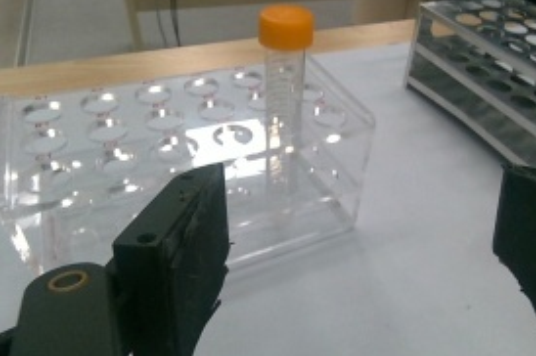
How wide must the gripper open to fit around the orange cap at pixel (286, 20)? Answer: ~2.0 centimeters
